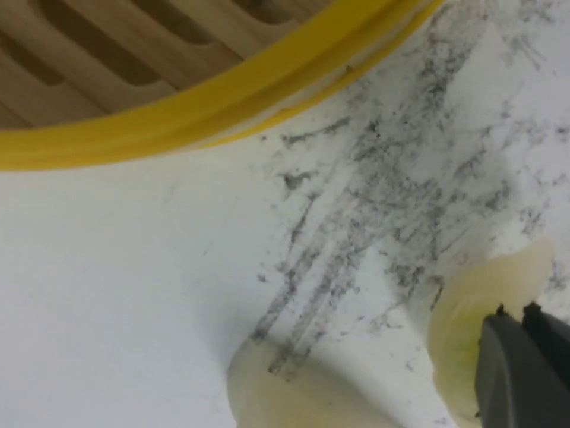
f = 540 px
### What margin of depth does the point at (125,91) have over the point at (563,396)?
3.9 centimeters

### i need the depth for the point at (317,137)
14.9 centimeters

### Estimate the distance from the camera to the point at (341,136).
14.8 centimeters

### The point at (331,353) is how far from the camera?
15.9 centimeters

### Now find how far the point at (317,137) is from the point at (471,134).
4.1 centimeters

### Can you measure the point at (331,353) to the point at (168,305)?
5.1 centimeters

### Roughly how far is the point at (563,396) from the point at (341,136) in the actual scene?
8.6 centimeters

